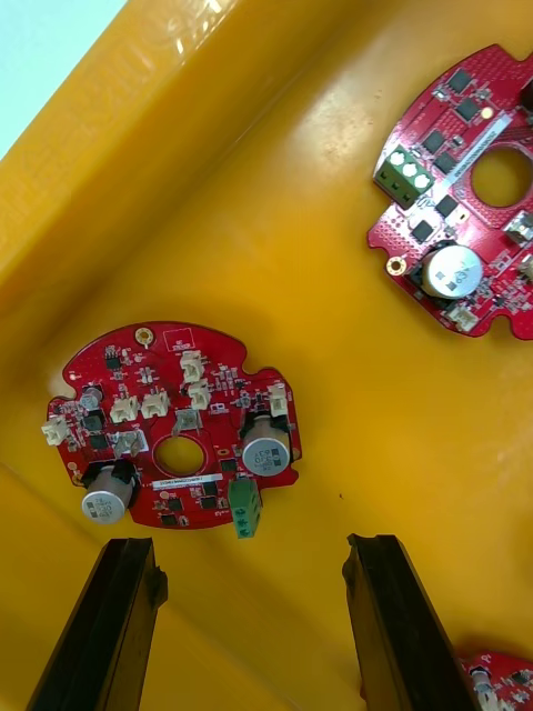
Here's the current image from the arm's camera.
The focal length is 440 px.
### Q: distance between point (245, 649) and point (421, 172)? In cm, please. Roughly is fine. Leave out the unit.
21

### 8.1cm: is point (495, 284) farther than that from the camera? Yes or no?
yes

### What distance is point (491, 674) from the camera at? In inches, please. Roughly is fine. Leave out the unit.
7

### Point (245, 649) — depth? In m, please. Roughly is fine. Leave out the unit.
0.20

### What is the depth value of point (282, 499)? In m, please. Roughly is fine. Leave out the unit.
0.18

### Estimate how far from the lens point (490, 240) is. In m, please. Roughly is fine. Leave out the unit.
0.14

